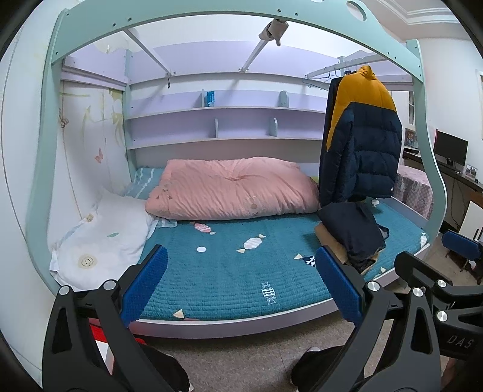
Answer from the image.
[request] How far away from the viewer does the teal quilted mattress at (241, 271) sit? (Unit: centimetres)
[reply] 66.3 centimetres or so.
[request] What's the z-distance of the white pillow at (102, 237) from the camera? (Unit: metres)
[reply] That's 0.634 metres.
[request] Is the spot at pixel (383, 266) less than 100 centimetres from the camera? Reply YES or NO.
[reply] YES
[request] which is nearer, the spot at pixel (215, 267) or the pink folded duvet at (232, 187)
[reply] That would be the spot at pixel (215, 267).
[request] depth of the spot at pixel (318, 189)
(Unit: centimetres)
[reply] About 99.0 centimetres.
